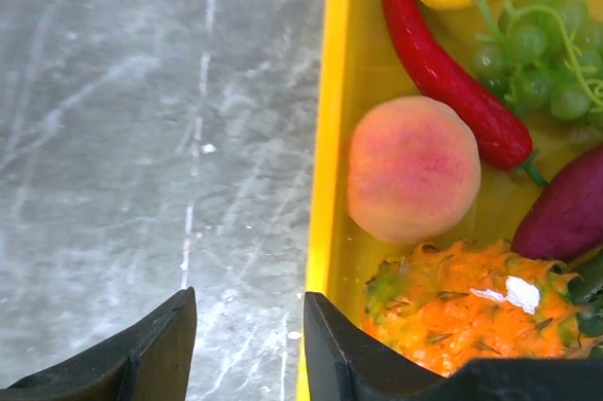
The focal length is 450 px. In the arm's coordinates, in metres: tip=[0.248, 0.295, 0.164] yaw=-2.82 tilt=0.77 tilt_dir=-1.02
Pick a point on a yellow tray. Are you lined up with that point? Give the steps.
Yellow tray: pixel (363, 77)
Going straight down, the gripper lands at: (309, 243)
Gap right in the picture: about 0.034 m
Gap up in the picture: about 0.105 m
Picture right, in the arm's axes = (cos(yaw), sin(yaw)) = (cos(-2.82), sin(-2.82)) = (-0.949, -0.316)
Picture up, in the arm's axes = (-sin(yaw), cos(yaw)) = (0.316, -0.949)
Move = gap right * picture right + gap up * picture up = 0.034 * (-0.949, -0.316) + 0.105 * (0.316, -0.949) = (0.001, -0.110) m
New position = tip + move = (0.248, 0.295) + (0.001, -0.110) = (0.249, 0.185) m
Length of the move = sqrt(0.001^2 + (-0.110)^2) = 0.110 m
Lined up (within 0.02 m)? 0.110 >= 0.02, so no
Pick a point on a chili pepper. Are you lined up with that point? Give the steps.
Chili pepper: pixel (442, 79)
Going straight down, the gripper lands at: (309, 243)
Gap right in the picture: about 0.077 m
Gap up in the picture: about 0.096 m
Picture right, in the arm's axes = (cos(yaw), sin(yaw)) = (cos(-2.82), sin(-2.82)) = (-0.949, -0.316)
Picture up, in the arm's axes = (-sin(yaw), cos(yaw)) = (0.316, -0.949)
Move = gap right * picture right + gap up * picture up = 0.077 * (-0.949, -0.316) + 0.096 * (0.316, -0.949) = (-0.043, -0.115) m
New position = tip + move = (0.248, 0.295) + (-0.043, -0.115) = (0.205, 0.180) m
Length of the move = sqrt((-0.043)^2 + (-0.115)^2) = 0.123 m
Lined up (within 0.02 m)? 0.123 >= 0.02, so no
